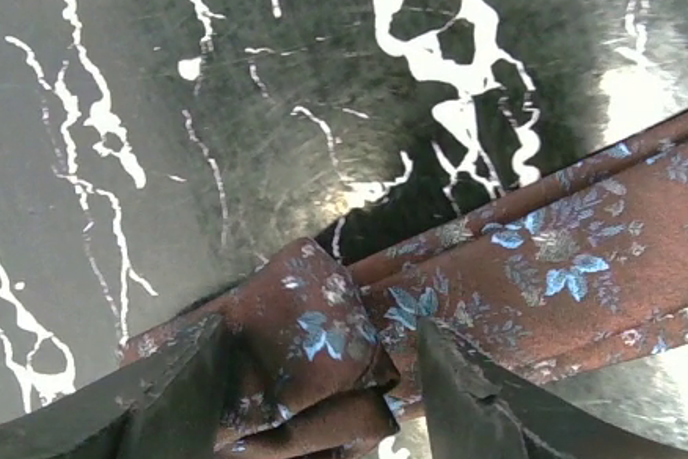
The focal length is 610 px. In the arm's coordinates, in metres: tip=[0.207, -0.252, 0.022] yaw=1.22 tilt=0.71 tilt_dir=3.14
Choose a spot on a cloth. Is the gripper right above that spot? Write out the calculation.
Cloth: at (684, 235)
Where the gripper would land: (321, 332)
Error right in the picture ≈ 0.077 m
Error up in the picture ≈ 0.028 m
Picture right, in the arm's axes = (cos(yaw), sin(yaw)) = (cos(1.22), sin(1.22)) = (0.344, 0.939)
Picture up, in the arm's axes = (-sin(yaw), cos(yaw)) = (-0.939, 0.344)
Move = error right × picture right + error up × picture up = 0.077 × (0.344, 0.939) + 0.028 × (-0.939, 0.344) = (0.000, 0.082) m
New position = tip + move = (0.207, -0.252) + (0.000, 0.082) = (0.207, -0.170) m
Length of the move = √(0.000² + 0.082²) = 0.082 m
Lined up (within 0.02 m)? 0.082 ≥ 0.02, so no
